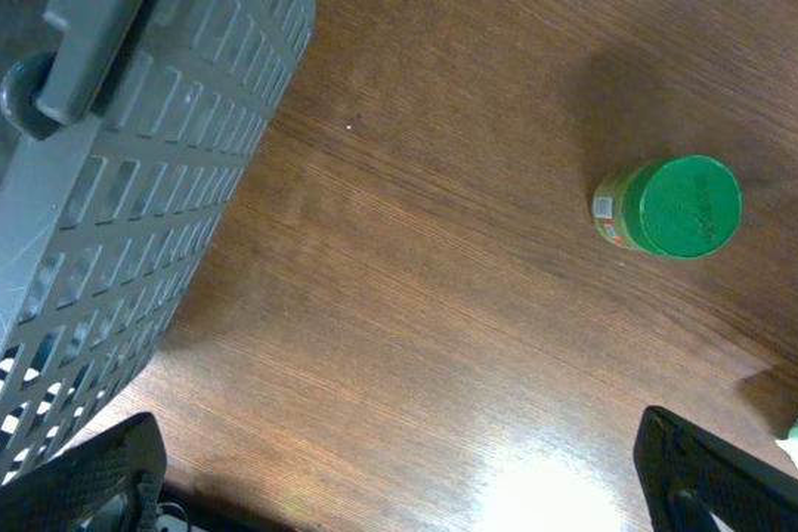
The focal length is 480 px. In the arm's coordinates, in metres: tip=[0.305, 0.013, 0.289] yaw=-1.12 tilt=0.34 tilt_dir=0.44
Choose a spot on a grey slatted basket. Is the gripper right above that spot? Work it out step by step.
Grey slatted basket: pixel (77, 222)
Going straight down, the gripper lands at: (402, 267)
Gap right in the picture ~ -0.114 m
Gap up in the picture ~ 0.041 m
Picture right, in the arm's axes = (cos(yaw), sin(yaw)) = (cos(-1.12), sin(-1.12)) = (0.436, -0.900)
Picture up, in the arm's axes = (-sin(yaw), cos(yaw)) = (0.900, 0.436)
Move = gap right * picture right + gap up * picture up = -0.114 * (0.436, -0.900) + 0.041 * (0.900, 0.436) = (-0.013, 0.120) m
Target = tip + move = (0.305, 0.013) + (-0.013, 0.120) = (0.292, 0.133) m
Length of the move = sqrt((-0.013)**2 + 0.120**2) = 0.121 m
Lined up (within 0.02 m)? 0.121 >= 0.02, so no
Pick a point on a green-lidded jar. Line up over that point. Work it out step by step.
Green-lidded jar: pixel (676, 210)
Going straight down, the gripper lands at: (402, 267)
Gap right in the picture ~ 0.174 m
Gap up in the picture ~ 0.048 m
Picture right, in the arm's axes = (cos(yaw), sin(yaw)) = (cos(-1.12), sin(-1.12)) = (0.436, -0.900)
Picture up, in the arm's axes = (-sin(yaw), cos(yaw)) = (0.900, 0.436)
Move = gap right * picture right + gap up * picture up = 0.174 * (0.436, -0.900) + 0.048 * (0.900, 0.436) = (0.119, -0.136) m
Target = tip + move = (0.305, 0.013) + (0.119, -0.136) = (0.424, -0.123) m
Length of the move = sqrt(0.119**2 + (-0.136)**2) = 0.181 m
Lined up already (within 0.02 m)? 0.181 >= 0.02, so no
